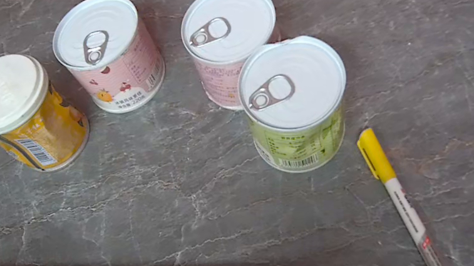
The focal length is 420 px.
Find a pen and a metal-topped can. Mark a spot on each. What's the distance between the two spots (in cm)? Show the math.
Pen: pixel (370, 146), depth ≈ 31.8 cm
Metal-topped can: pixel (294, 76), depth ≈ 29.6 cm
Offset across the image ≈ 7.4 cm
Depth offset = 31.8 - 29.6 = 2.2 cm
Straight-line distance = sqrt(offset across the image^2 + depth offset^2) = sqrt(7.4^2 + 2.2^2) = 7.7 cm
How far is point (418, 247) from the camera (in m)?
0.284
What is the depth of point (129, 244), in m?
0.329
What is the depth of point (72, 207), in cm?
35.3
